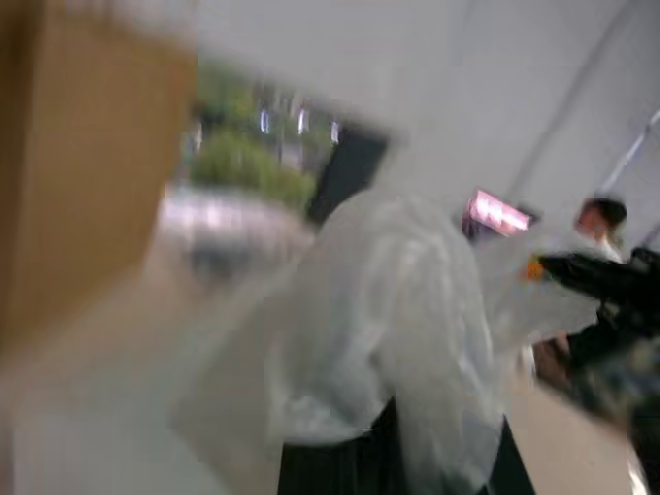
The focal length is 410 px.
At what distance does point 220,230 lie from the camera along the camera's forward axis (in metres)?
0.522

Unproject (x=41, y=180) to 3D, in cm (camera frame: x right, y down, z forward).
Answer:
(-19.7, -4.7, 27.5)

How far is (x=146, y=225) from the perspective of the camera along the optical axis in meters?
0.467

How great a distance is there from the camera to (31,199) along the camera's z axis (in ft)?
0.894

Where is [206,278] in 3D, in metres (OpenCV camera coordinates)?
(-0.141, 0.034, 0.466)

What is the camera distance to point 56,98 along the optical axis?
0.836ft

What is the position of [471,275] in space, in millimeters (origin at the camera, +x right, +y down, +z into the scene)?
(24, 5, 70)

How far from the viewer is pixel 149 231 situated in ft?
1.576

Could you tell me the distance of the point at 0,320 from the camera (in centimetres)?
30.0

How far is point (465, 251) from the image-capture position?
0.239 feet

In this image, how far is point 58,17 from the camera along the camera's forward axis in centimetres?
23.2

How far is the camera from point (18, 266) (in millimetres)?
294
